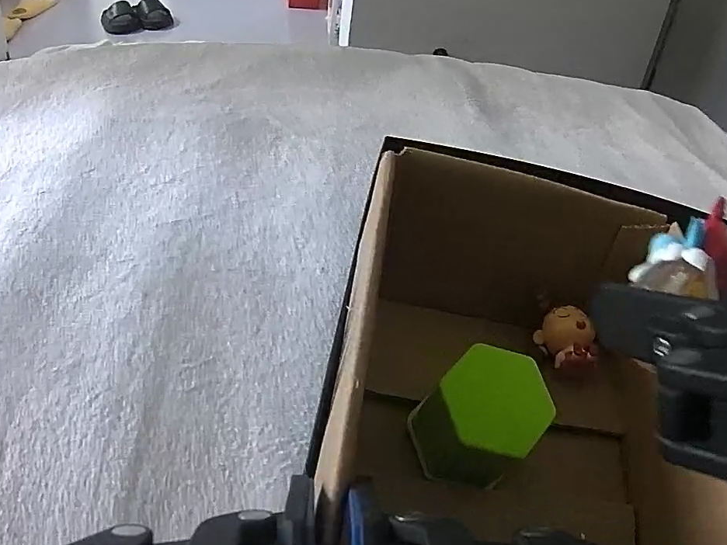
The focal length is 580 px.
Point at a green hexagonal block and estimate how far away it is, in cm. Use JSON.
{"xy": [488, 410], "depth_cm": 21.4}
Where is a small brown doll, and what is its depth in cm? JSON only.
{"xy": [565, 336], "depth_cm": 26.9}
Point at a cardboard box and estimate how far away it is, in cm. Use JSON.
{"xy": [462, 245], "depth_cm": 27.0}
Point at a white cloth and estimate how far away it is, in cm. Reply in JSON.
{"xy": [30, 305], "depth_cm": 29.9}
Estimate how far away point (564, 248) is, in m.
0.261
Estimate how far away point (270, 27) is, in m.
1.673
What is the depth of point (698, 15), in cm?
109.1
